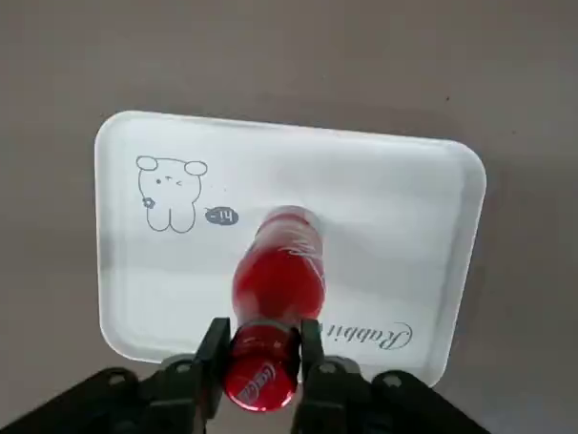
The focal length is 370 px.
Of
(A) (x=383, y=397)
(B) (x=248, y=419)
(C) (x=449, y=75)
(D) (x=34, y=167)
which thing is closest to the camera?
(A) (x=383, y=397)

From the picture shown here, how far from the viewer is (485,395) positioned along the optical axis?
1.093 ft

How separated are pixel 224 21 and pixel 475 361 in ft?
1.152

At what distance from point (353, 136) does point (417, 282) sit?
132 millimetres

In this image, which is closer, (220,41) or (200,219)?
(220,41)

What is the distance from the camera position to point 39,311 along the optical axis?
341mm

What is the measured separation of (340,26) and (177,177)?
0.561ft

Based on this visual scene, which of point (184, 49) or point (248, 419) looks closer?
point (184, 49)

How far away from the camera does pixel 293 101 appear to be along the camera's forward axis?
0.285 m

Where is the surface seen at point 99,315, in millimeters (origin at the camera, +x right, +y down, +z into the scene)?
(-173, 90, 335)

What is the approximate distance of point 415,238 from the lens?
30.1 centimetres

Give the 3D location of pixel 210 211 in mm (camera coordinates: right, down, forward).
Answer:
(-66, -5, 307)

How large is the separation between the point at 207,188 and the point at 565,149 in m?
0.279

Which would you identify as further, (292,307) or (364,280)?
(364,280)

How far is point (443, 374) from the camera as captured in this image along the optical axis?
331 millimetres

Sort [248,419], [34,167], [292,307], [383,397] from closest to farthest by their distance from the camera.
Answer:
[383,397] → [292,307] → [34,167] → [248,419]

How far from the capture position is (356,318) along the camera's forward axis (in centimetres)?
32.1

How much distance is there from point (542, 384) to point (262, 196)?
0.976 feet

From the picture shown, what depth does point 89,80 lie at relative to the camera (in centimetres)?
29.0

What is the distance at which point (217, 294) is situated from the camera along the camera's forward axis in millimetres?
325

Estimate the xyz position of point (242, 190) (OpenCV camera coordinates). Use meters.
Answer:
(-0.038, -0.022, 0.302)

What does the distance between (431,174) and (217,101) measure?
0.176 meters

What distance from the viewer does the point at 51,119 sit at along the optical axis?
0.982 feet
